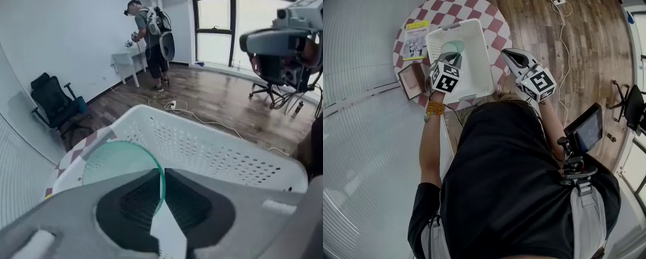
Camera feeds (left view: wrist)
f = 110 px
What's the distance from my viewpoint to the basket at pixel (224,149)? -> The depth is 19.8 centimeters.
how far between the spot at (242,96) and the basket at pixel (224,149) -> My estimate is 198.3 centimeters.
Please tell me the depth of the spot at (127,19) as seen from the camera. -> Its depth is about 174.0 centimeters.
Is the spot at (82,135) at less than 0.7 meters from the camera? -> no
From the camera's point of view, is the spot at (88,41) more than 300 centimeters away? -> no
